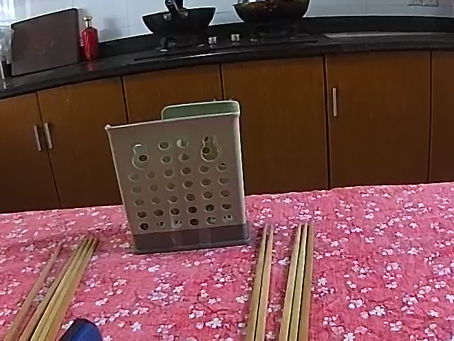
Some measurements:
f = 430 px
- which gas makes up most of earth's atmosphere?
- Nitrogen
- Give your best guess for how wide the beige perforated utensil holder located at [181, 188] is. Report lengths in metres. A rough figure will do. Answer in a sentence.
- Width-wise, the beige perforated utensil holder located at [181, 188] comes in at 0.13 m.
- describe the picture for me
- A perforated holder stands on a pink floral cloth with wooden chopsticks lying on both sides, and behind it are brown kitchen cabinets with a dark countertop holding two pans.
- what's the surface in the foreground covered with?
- Pink floral tablecloth
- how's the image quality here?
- It's a bit soft and grainy, but the main objects are still easy to make out.
